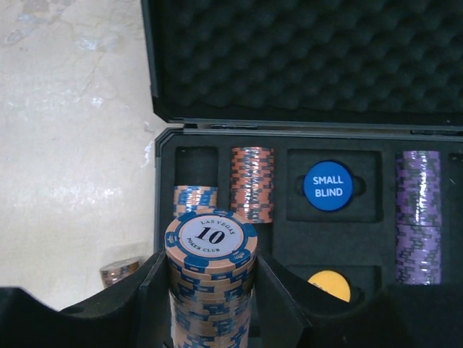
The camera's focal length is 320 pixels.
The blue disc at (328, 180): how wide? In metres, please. About 0.049 metres.
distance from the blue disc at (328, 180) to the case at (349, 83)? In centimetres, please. About 9.3 centimetres.
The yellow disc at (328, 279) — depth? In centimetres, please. About 30.5 centimetres.
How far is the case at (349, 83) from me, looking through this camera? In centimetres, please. About 28.0 centimetres.
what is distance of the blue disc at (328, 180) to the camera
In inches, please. About 12.2 inches.
